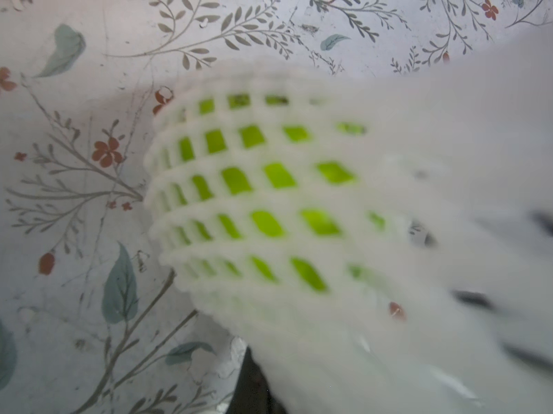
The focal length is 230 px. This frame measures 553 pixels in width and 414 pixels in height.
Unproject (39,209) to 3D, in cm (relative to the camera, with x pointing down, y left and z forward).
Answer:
(0.1, 9.7, 9.3)

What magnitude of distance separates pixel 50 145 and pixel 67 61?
0.04m

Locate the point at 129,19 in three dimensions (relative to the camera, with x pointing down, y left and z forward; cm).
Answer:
(-8.6, 7.1, 11.0)

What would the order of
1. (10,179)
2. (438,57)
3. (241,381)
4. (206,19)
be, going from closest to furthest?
(241,381)
(10,179)
(206,19)
(438,57)

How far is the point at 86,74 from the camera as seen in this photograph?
103 mm

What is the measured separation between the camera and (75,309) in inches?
3.66

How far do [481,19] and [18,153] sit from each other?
309 millimetres

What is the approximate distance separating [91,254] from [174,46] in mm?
100

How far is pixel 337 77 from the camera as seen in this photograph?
0.14 metres

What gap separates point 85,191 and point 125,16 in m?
0.08

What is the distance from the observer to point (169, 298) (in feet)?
0.34

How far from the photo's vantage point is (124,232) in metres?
0.10

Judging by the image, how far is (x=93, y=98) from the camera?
4.03 inches

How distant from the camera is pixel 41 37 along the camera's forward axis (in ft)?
0.32

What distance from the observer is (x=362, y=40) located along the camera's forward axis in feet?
0.49

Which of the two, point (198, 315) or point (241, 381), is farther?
point (198, 315)

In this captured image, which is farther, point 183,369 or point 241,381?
point 183,369

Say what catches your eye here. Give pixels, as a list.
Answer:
- foam net (278, 243)
- custard apple (274, 175)
